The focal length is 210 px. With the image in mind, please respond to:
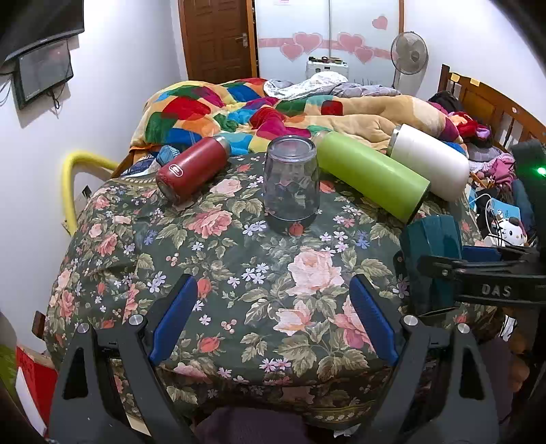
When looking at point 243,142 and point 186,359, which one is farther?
point 243,142

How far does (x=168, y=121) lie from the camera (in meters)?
0.58

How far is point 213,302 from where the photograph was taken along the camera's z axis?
0.633 ft

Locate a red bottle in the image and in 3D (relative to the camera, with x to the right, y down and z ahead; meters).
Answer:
(192, 168), at (-0.112, -0.071, 0.272)

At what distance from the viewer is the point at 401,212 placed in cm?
21.4

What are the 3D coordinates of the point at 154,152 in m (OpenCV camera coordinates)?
(-0.424, -0.241, 0.638)

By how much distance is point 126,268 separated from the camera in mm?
263

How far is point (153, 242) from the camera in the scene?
24.6 centimetres

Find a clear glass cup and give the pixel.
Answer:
[291,182]

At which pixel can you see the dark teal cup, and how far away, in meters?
[433, 238], 0.149 meters

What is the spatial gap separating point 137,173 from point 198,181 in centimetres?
46.8

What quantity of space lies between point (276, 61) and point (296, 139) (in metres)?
2.00

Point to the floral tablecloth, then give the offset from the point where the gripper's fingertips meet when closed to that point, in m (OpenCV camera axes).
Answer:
(211,273), offset (-0.067, 0.023, 0.084)

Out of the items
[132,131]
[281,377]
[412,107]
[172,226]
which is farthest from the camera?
[132,131]

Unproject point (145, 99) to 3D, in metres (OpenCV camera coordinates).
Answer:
(-1.193, -1.131, 1.454)

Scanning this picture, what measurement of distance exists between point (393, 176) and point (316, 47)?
2.04 m

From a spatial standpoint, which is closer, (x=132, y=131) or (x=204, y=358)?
(x=204, y=358)

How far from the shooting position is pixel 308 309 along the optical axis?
183 millimetres

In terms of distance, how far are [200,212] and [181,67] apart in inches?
111.02

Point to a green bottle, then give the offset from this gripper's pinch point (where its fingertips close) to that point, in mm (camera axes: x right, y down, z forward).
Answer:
(372, 175), offset (121, -89, 103)

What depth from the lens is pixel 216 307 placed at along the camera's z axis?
0.622 ft

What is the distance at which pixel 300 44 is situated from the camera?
1.47m

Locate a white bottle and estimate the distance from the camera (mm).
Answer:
[432,163], 229 mm
